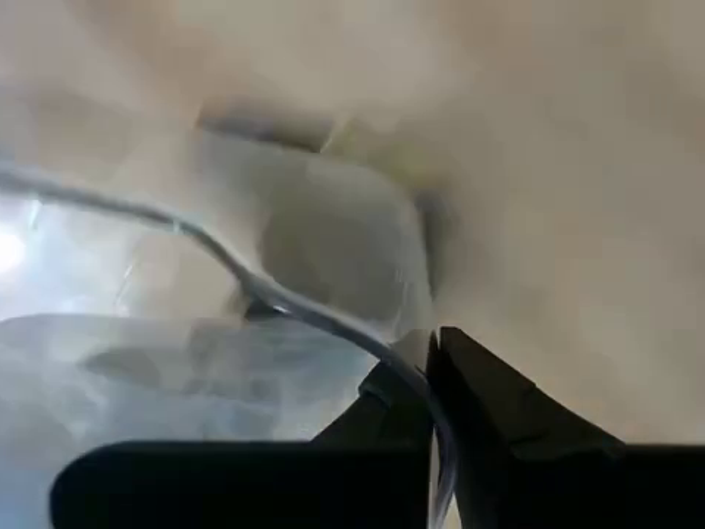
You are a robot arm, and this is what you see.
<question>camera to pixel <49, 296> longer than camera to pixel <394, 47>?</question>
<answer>no</answer>
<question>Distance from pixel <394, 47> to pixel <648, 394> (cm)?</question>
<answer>28</answer>
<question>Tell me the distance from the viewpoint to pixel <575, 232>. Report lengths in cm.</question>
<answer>29</answer>
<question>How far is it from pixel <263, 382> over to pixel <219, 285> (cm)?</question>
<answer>5</answer>
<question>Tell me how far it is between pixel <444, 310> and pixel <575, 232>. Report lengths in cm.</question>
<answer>10</answer>
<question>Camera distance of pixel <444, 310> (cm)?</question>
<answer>33</answer>
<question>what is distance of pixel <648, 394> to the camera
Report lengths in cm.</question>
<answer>28</answer>
